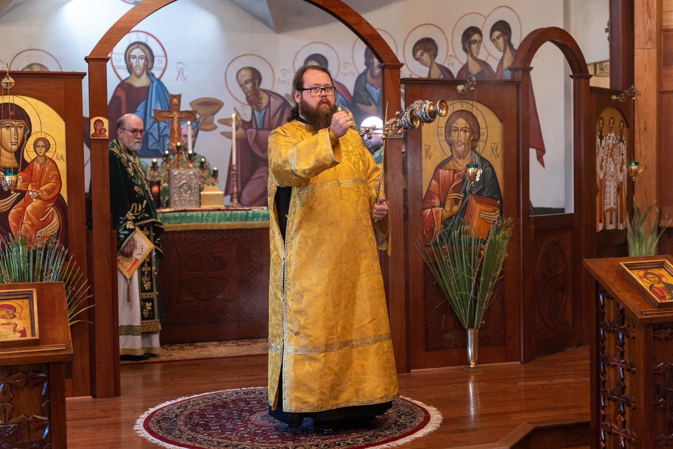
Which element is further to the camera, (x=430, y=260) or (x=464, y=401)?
(x=430, y=260)

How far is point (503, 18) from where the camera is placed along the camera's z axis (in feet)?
32.0

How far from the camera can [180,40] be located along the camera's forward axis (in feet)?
29.1

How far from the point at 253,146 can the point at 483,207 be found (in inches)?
177

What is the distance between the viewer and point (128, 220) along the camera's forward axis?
18.4ft

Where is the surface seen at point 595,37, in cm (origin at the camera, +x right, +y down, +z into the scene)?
(312, -225, 864)

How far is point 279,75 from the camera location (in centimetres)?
921

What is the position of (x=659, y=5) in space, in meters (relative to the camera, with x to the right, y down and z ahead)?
(2.67, -1.81, 5.93)

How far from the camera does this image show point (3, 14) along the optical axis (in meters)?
8.20

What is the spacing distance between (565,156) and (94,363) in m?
6.75

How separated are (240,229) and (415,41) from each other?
4579 millimetres

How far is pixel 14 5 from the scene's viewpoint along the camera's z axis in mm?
8203

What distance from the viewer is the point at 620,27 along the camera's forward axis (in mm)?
6086

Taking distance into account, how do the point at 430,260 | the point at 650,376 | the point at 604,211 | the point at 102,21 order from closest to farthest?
the point at 650,376
the point at 430,260
the point at 604,211
the point at 102,21

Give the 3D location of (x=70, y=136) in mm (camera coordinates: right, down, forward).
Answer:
(-1648, -545, 4434)

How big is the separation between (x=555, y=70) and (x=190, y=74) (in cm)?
466

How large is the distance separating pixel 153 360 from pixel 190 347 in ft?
1.68

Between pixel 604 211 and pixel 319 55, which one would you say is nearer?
pixel 604 211

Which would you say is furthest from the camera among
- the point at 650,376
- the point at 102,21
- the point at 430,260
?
the point at 102,21

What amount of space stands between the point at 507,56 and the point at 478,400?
6659mm

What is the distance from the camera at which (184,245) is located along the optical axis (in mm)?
6238

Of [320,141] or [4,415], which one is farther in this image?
[320,141]

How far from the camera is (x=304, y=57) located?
931 centimetres
